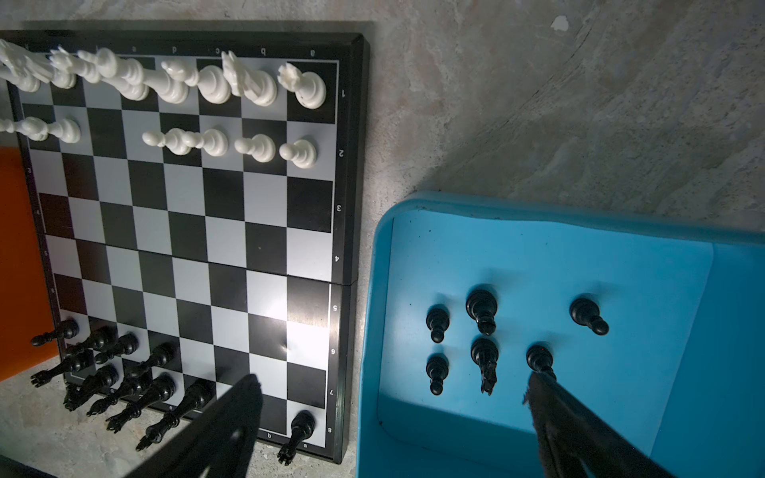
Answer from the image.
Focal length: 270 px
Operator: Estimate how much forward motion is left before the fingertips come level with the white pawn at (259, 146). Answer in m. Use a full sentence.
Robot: To be level with the white pawn at (259, 146), the gripper must still advance 0.108 m.
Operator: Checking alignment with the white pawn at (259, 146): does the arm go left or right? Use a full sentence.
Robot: The side of the gripper that the white pawn at (259, 146) is on is the left.
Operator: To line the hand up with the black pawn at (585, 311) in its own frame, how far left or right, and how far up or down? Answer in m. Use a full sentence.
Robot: To center the black pawn at (585, 311) on the tool axis, the gripper moves 0.116 m to the right and 0.022 m down.
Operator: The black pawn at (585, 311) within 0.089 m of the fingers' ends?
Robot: No.
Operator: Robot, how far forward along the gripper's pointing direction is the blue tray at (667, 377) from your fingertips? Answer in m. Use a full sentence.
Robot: The remaining forward travel before the fingers are even with the blue tray at (667, 377) is 0.048 m.
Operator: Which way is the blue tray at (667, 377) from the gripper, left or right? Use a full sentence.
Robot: To center on the blue tray at (667, 377), the arm must translate right.
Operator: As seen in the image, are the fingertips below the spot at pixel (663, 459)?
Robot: No.
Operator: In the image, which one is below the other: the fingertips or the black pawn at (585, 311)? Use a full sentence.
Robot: In the image, the fingertips are below the black pawn at (585, 311).
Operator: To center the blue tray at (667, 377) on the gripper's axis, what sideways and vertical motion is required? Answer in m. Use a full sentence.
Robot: In gripper coordinates, pointing the fingers straight at the blue tray at (667, 377) calls for a shift of 0.171 m to the right and 0.061 m down.
